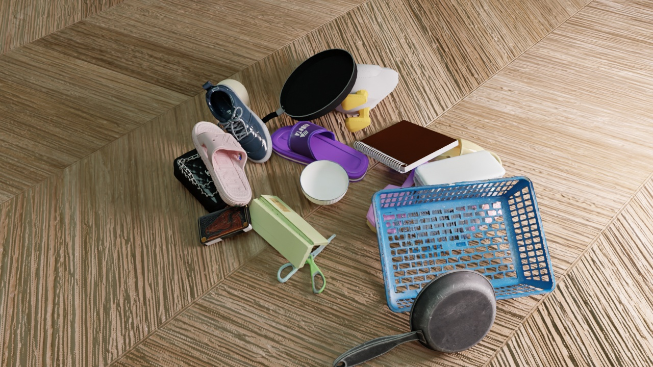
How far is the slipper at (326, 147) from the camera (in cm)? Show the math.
Edges: (272, 133), (368, 166)
Physical span across the view ~ 25.7 cm
Span in the image = sqrt((368 - 272)**2 + (166 - 133)**2) = 102 px
Focal length ~ 470 px
Distance = focal length * physical span / span in the image = 470 * 25.7 / 102 = 118.4 cm
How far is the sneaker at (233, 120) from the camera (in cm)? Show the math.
Edges: (219, 83), (263, 162)
Physical span across the view ~ 22.7 cm
Span in the image = sqrt((263 - 219)**2 + (162 - 83)**2) = 90 px
Distance = focal length * physical span / span in the image = 470 * 22.7 / 90 = 118.5 cm
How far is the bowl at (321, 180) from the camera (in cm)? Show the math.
Edges: (300, 182), (349, 182)
Physical span across the view ~ 11.9 cm
Span in the image = 349 - 300 = 49 px
Distance = focal length * physical span / span in the image = 470 * 11.9 / 49 = 114.1 cm
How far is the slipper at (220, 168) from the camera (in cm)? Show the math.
Edges: (203, 121), (246, 205)
Physical span across the view ~ 21.6 cm
Span in the image = sqrt((246 - 203)**2 + (205 - 121)**2) = 94 px
Distance = focal length * physical span / span in the image = 470 * 21.6 / 94 = 108.0 cm
